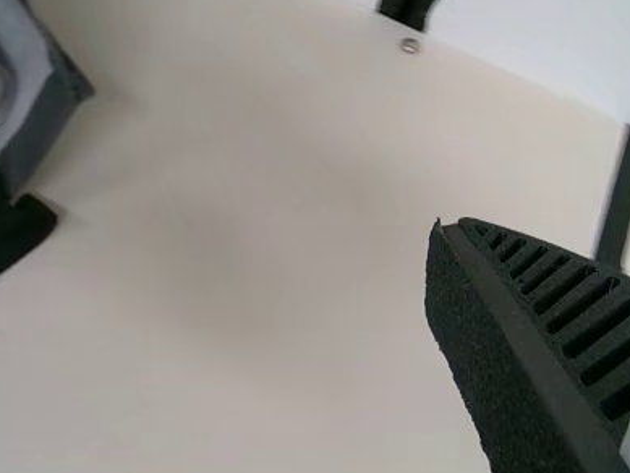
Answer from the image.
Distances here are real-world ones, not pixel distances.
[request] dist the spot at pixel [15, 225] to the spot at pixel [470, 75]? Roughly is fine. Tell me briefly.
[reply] Straight line: 0.32 meters.
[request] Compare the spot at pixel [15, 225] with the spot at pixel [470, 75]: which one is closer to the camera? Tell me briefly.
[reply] The spot at pixel [15, 225], by the look of it.
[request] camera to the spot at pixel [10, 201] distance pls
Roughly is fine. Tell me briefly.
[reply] Around 0.34 meters.
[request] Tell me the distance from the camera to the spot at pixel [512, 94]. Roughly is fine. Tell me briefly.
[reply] 0.46 meters, roughly.
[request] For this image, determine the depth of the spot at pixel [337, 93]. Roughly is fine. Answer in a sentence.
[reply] The spot at pixel [337, 93] sits about 0.43 meters away.
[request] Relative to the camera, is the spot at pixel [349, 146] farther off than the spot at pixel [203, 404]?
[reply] yes
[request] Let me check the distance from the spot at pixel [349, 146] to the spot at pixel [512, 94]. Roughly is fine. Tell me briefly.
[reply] 0.13 meters
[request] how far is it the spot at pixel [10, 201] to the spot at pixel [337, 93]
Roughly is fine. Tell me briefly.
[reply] Roughly 0.22 meters in a straight line.
